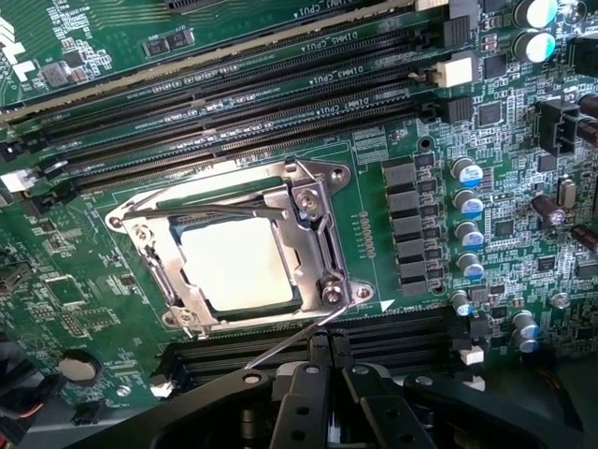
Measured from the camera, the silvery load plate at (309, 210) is 14 centimeters away.
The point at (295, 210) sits 14 centimeters from the camera.
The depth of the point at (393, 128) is 13 centimeters.
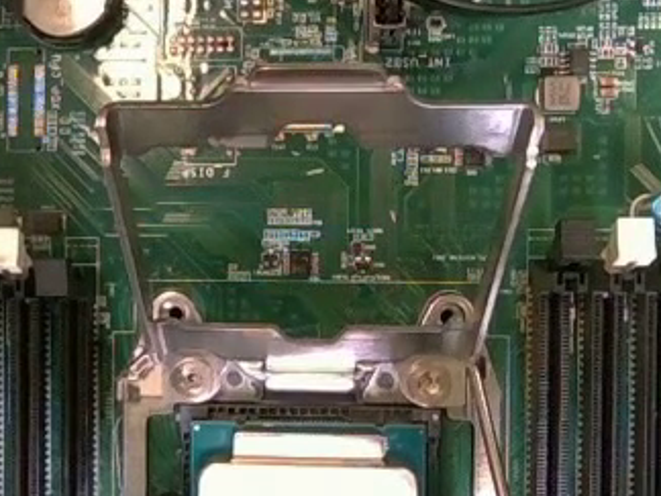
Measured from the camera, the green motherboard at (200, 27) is 17 centimeters away.
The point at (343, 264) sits 17 centimeters from the camera.
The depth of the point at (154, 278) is 16 centimeters.
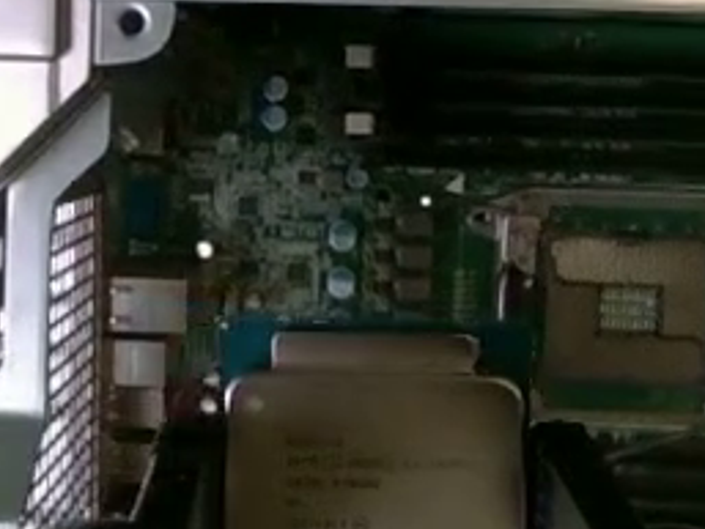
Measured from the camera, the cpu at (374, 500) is 15 centimeters away.
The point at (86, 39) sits 20 centimeters from the camera.
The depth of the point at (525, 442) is 15 centimeters.
